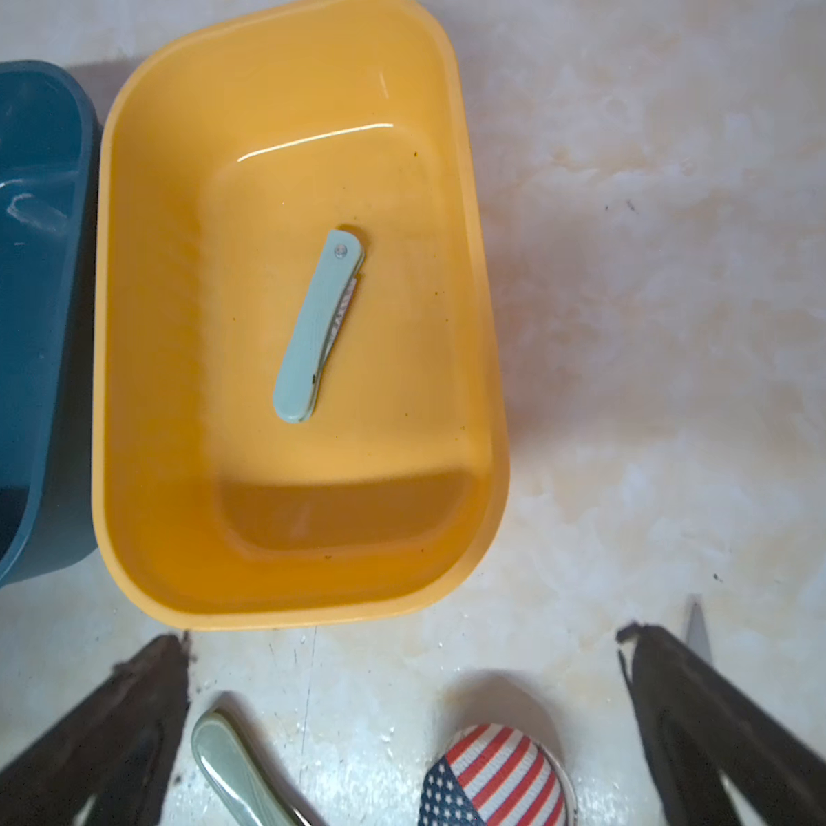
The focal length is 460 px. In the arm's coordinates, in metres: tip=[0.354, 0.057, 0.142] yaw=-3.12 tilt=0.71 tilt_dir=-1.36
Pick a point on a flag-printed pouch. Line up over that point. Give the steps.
Flag-printed pouch: pixel (496, 776)
Spot straight below the gripper: (435, 614)
Error right in the image: about 0.019 m
Error up in the image: about -0.060 m
Image right, in the arm's axes = (cos(yaw), sin(yaw)) = (cos(-3.12), sin(-3.12)) = (-1.000, -0.022)
Image up, in the arm's axes = (-sin(yaw), cos(yaw)) = (0.022, -1.000)
Move = error right * image right + error up * image up = 0.019 * (-1.000, -0.022) + (-0.060) * (0.022, -1.000) = (-0.020, 0.060) m
Goal = tip + move = (0.354, 0.057) + (-0.020, 0.060) = (0.334, 0.117) m
Length of the move = sqrt((-0.020)^2 + 0.060^2) = 0.063 m
Already lined up (within 0.02 m)? 0.063 >= 0.02, so no
